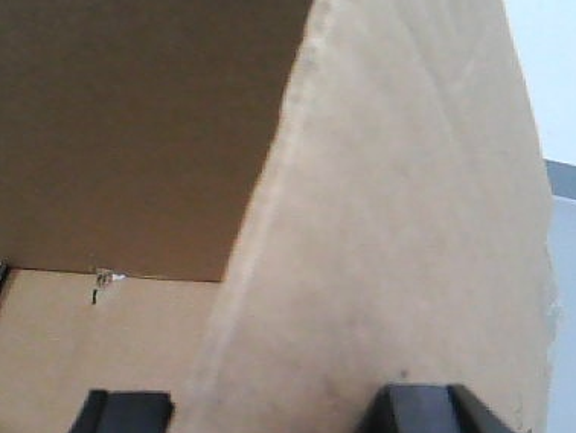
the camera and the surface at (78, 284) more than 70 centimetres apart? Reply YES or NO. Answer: NO
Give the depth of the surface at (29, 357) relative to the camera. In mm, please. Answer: 377 millimetres, roughly.
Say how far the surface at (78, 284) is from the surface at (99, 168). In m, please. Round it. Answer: Approximately 0.12 metres.
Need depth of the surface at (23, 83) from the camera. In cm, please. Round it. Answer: Somewhere near 24 centimetres.
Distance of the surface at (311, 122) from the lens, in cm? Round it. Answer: 10 centimetres from the camera.
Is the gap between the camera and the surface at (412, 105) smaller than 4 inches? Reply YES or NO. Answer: NO
